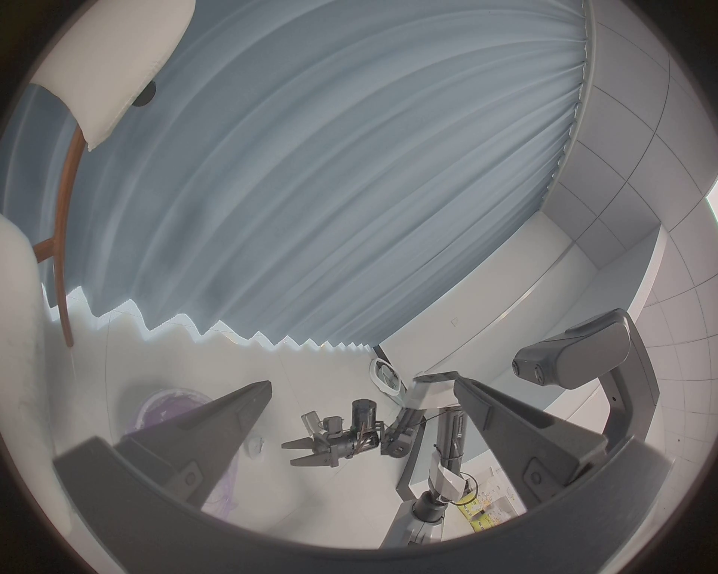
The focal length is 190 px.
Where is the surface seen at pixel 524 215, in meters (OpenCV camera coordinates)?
(1.731, -0.749, 1.571)

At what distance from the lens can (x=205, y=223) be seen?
1.272 feet

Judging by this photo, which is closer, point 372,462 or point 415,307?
point 372,462

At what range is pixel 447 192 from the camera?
2.432 ft

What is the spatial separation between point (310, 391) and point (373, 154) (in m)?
1.132

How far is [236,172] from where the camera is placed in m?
0.351

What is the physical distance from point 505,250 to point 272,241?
2.327m

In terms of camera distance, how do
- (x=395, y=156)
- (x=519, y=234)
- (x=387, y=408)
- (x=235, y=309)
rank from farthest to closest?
(x=519, y=234), (x=387, y=408), (x=235, y=309), (x=395, y=156)

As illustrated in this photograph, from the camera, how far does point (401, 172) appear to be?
579 mm

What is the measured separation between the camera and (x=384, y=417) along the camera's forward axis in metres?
1.378

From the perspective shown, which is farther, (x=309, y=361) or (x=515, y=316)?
(x=515, y=316)

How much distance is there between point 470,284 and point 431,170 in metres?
1.688

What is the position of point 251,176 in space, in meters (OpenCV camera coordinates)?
(-0.239, -0.245, 0.360)

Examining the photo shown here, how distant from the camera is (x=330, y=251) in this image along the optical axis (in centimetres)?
69.1

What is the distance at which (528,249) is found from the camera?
5.712 feet

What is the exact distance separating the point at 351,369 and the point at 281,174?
1463 mm

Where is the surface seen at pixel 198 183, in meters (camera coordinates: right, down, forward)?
(-0.376, -0.243, 0.336)

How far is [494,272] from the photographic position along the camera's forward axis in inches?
73.29

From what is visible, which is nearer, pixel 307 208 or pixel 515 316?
pixel 307 208

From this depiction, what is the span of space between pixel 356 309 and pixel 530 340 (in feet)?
6.179

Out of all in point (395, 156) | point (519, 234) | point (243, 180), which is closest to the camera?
point (243, 180)

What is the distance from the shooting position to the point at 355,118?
401mm

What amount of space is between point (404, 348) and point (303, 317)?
4.950ft
